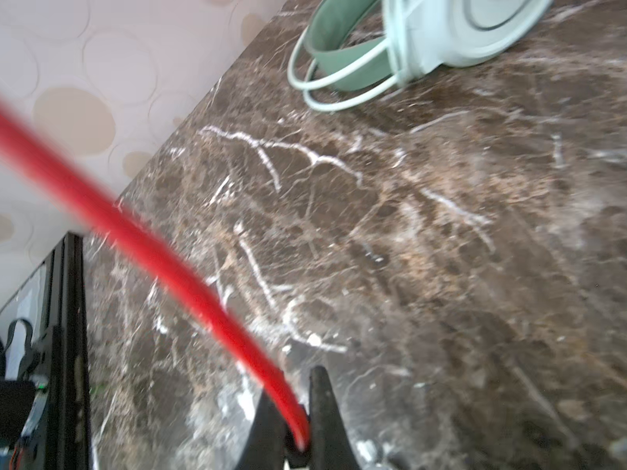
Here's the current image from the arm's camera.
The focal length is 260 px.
Tell which is farther away: point column 527, row 329 or point column 84, row 292.
Answer: Point column 84, row 292.
Between point column 527, row 329 and the mint-green headphones at pixel column 432, row 37, what's the distance, in mm?
Answer: roughly 185 mm
Who is nearer to the camera, point column 122, row 22 or the mint-green headphones at pixel column 432, row 37?
Answer: That would be the mint-green headphones at pixel column 432, row 37.
